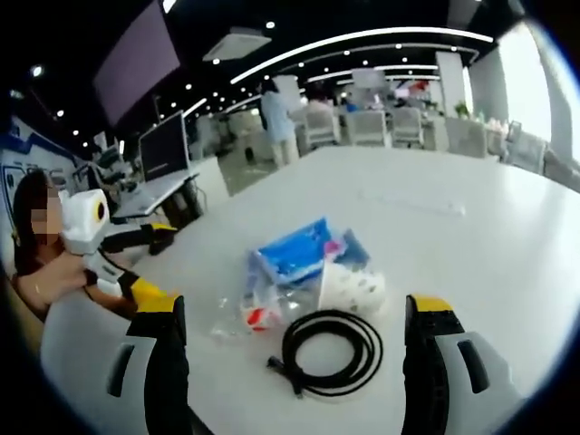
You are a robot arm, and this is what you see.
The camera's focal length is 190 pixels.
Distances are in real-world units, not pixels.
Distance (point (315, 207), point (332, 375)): 16.0 inches.
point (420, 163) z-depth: 24.7 inches.
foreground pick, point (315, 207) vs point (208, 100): Point (315, 207).
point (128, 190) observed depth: 56.4 inches.
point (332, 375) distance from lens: 5.9 inches.
